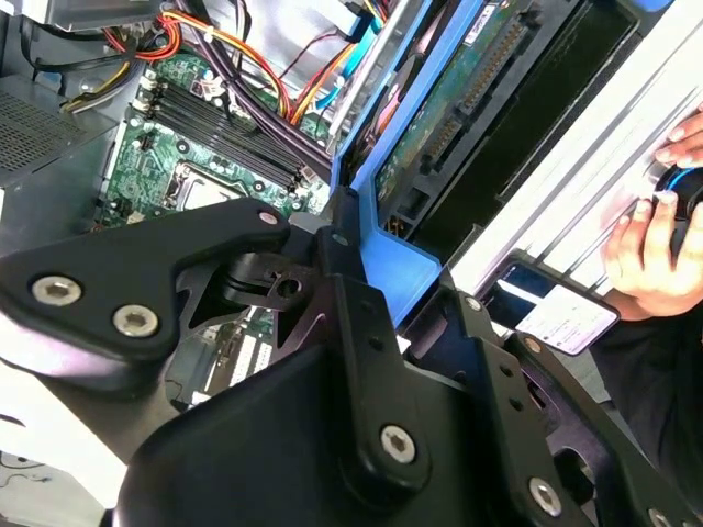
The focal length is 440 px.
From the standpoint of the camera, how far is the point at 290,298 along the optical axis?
0.366 ft

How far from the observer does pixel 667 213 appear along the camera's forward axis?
0.390 meters

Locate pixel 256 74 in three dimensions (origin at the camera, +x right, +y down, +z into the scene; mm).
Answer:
(-80, -159, 367)

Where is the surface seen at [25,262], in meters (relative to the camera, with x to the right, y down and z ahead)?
(-0.050, 0.000, 0.066)

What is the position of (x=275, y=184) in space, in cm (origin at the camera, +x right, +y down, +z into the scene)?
(-7.0, -7.1, 40.4)

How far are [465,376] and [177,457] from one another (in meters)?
0.065

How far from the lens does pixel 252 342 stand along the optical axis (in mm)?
484

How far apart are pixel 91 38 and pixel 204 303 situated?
359 mm

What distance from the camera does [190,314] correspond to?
3.64 inches

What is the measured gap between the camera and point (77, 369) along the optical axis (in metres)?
0.062

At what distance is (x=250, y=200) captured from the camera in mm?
114

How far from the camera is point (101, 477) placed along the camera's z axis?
0.063 meters

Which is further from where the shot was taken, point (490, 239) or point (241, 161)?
point (490, 239)

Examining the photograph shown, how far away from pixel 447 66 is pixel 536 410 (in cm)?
10.1

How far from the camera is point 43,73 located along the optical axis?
1.193 ft

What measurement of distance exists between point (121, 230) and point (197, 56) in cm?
32.1

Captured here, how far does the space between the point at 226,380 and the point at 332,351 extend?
375 mm

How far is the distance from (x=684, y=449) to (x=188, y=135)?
0.676 meters

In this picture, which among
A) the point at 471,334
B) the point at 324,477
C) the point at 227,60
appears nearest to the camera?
the point at 324,477

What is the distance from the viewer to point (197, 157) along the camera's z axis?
394 millimetres

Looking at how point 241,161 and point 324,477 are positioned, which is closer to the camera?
point 324,477

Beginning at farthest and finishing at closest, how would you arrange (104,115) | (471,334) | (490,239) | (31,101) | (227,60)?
1. (490,239)
2. (104,115)
3. (31,101)
4. (227,60)
5. (471,334)

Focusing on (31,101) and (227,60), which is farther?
(31,101)
